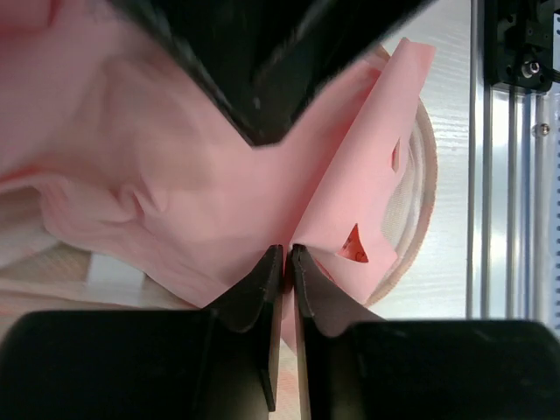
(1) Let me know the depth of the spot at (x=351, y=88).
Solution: ~16.6 cm
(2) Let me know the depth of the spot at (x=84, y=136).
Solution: ~12.7 cm
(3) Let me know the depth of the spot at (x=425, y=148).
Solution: ~20.0 cm
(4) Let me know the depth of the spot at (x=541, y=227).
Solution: ~29.1 cm
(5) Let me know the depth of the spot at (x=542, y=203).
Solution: ~29.1 cm
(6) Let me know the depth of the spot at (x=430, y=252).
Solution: ~24.0 cm
